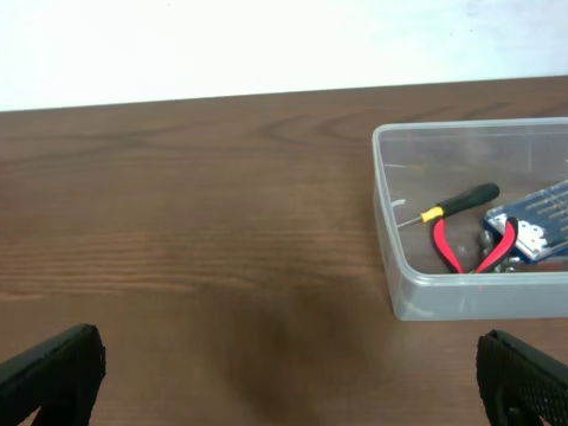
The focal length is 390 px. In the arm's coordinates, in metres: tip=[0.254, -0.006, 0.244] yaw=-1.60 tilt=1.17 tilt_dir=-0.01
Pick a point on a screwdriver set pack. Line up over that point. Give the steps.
Screwdriver set pack: pixel (566, 213)
Going straight down, the gripper lands: below the picture
Offset right in the picture ≈ 0.294 m
Offset up in the picture ≈ 0.240 m
Picture right, in the arm's axes = (cos(yaw), sin(yaw)) = (cos(-1.60), sin(-1.60)) = (-0.029, -1.000)
Picture up, in the arm's axes = (-sin(yaw), cos(yaw)) = (1.000, -0.029)
Move = offset right × picture right + offset up × picture up = 0.294 × (-0.029, -1.000) + 0.240 × (1.000, -0.029) = (0.231, -0.301) m
Goal = tip + move = (0.254, -0.006) + (0.231, -0.301) = (0.485, -0.307) m
Distance to move = √(0.231² + (-0.301)²) = 0.379 m
Lined up already (within 0.02 m)? 0.379 ≥ 0.02, so no
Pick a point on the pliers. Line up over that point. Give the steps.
Pliers: pixel (503, 249)
Going straight down, the gripper lands: below the picture
Offset right in the picture ≈ 0.197 m
Offset up in the picture ≈ 0.181 m
Picture right, in the arm's axes = (cos(yaw), sin(yaw)) = (cos(-1.60), sin(-1.60)) = (-0.029, -1.000)
Picture up, in the arm's axes = (-sin(yaw), cos(yaw)) = (1.000, -0.029)
Move = offset right × picture right + offset up × picture up = 0.197 × (-0.029, -1.000) + 0.181 × (1.000, -0.029) = (0.175, -0.202) m
Goal = tip + move = (0.254, -0.006) + (0.175, -0.202) = (0.429, -0.208) m
Distance to move = √(0.175² + (-0.202)²) = 0.267 m
Lined up already (within 0.02 m)? 0.267 ≥ 0.02, so no
